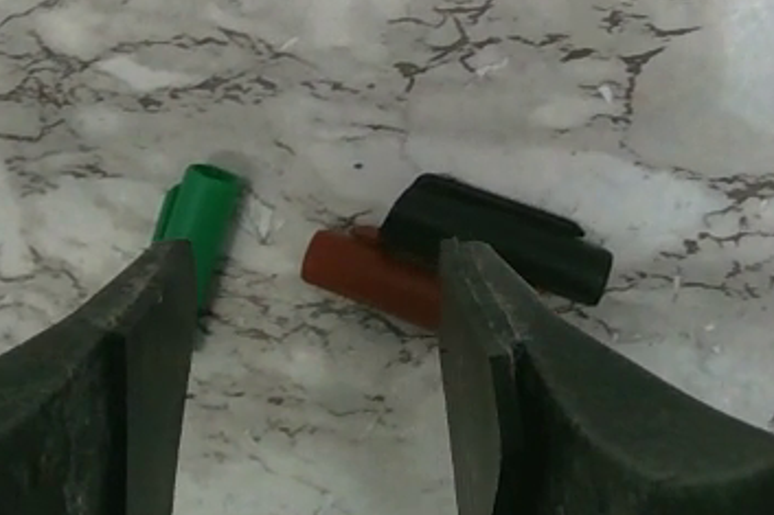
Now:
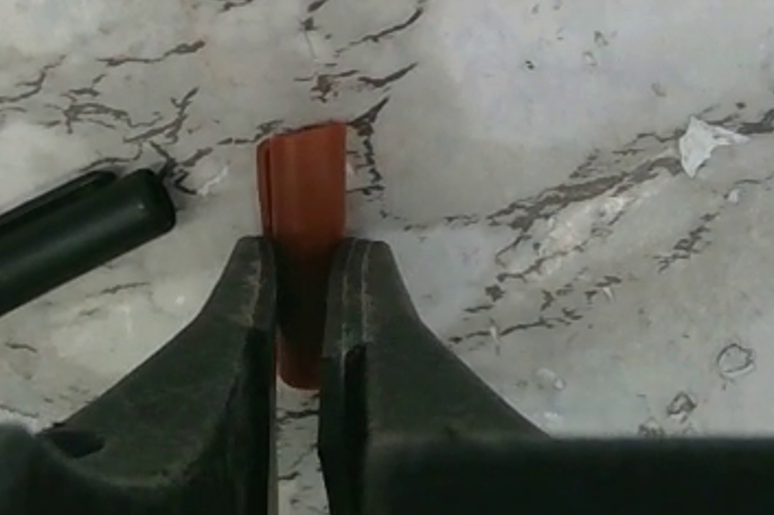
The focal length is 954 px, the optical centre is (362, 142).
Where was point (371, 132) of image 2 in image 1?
[638, 72]
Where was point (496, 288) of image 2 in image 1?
[694, 243]
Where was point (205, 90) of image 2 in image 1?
out of view
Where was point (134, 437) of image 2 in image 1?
on the gripper
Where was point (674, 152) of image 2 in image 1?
out of view
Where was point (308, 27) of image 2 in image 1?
out of view
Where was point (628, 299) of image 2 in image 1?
out of view
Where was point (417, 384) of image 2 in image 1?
on the gripper
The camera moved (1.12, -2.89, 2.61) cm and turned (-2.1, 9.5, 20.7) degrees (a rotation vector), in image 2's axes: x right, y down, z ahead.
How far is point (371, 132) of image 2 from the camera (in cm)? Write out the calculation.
Same point in image 1: (638, 72)
Lens distortion: small
With the camera's turn undone = (638, 72) rotated by (2.1, -9.5, -20.7) degrees = (430, -23)
Parallax in y = -23 - 132 = -155 px
Pixels from centre = -23 - 142 = -165 px
Depth = (focal length × move down - pixels from centre × move ahead) / parallax = (954 × (-2.89) - (-165) × 2.61) / (-155) = (-2757.06 - (-430.65)) / (-155) = -2326.41 / (-155) = 15.0 cm
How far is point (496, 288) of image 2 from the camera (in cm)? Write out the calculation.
Same point in image 1: (694, 243)
Lens distortion: small
With the camera's turn undone = (694, 243) rotated by (2.1, -9.5, -20.7) degrees = (535, 114)
Parallax in y = 114 - 288 = -174 px
Pixels from centre = 114 - 142 = -28 px
Depth = (focal length × move down - pixels from centre × move ahead) / parallax = (954 × (-2.89) - (-28) × 2.61) / (-174) = (-2757.06 - (-73.08)) / (-174) = -2683.98 / (-174) = 15.4 cm
